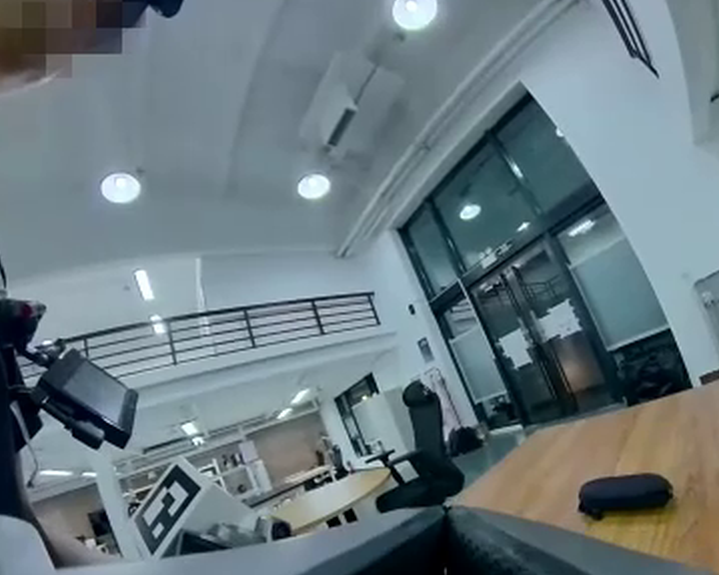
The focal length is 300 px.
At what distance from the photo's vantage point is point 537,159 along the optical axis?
347.5cm

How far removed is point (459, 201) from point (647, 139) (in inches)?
111.90

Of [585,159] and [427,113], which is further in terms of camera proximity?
[427,113]

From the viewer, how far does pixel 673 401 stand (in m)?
0.500

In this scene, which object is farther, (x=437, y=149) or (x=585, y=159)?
(x=437, y=149)

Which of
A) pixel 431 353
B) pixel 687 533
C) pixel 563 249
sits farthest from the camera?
pixel 431 353

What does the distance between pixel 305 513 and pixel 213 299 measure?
4.077m

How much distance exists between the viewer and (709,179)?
5.091ft

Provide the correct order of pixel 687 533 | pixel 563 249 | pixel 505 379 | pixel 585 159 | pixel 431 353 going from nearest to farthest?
1. pixel 687 533
2. pixel 585 159
3. pixel 563 249
4. pixel 505 379
5. pixel 431 353

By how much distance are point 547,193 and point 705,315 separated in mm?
2373

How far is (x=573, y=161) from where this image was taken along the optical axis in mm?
3038

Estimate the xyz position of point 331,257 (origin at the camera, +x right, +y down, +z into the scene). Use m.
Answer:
(-0.528, -0.565, 5.974)

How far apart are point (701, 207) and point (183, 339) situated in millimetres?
6269

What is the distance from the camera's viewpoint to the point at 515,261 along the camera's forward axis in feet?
12.410

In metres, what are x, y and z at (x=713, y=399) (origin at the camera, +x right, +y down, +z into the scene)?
(0.824, 0.221, 0.365)

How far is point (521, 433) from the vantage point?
136.25 inches

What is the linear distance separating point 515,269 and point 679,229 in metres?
2.144

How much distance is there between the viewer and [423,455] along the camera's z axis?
1635mm

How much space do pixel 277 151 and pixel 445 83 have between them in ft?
8.110

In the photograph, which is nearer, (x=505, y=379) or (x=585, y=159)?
(x=585, y=159)

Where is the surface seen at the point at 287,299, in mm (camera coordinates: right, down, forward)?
(-1186, 179, 5185)

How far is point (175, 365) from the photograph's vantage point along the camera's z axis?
3.953 meters

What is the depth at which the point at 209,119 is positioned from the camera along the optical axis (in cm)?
371.5
